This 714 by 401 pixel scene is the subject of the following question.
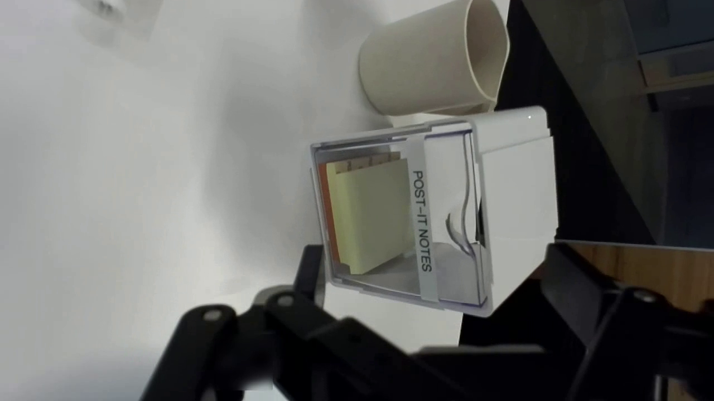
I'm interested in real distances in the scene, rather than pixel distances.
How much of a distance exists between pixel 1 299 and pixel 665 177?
583.9 cm

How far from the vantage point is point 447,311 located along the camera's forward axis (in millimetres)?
474

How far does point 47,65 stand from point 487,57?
0.992 ft

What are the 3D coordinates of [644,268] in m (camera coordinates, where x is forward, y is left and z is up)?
(1.571, -1.091, -0.250)

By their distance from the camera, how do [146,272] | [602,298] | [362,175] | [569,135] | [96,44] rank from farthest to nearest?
[569,135]
[362,175]
[146,272]
[96,44]
[602,298]

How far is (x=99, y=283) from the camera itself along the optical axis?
20.7 cm

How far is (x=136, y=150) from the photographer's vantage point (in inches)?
8.63

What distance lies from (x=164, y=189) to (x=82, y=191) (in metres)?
0.040

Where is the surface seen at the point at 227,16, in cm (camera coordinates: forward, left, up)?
(25.8, 8.4, 11.8)

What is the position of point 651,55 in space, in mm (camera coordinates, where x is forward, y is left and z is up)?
(4427, -3152, 1609)

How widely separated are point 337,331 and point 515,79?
260.2 centimetres

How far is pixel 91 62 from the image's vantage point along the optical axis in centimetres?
20.3

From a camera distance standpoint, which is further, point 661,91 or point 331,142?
point 661,91

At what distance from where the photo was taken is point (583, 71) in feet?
11.484

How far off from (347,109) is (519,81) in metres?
2.426

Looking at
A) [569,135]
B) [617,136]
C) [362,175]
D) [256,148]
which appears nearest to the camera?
[256,148]

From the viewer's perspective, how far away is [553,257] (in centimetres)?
15.3

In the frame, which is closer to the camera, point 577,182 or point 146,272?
point 146,272

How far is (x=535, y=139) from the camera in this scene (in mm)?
282

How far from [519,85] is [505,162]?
8.160ft

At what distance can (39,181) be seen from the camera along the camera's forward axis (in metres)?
0.188

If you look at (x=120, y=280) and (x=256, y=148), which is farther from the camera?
(x=256, y=148)

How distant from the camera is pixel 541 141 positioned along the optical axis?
0.288m
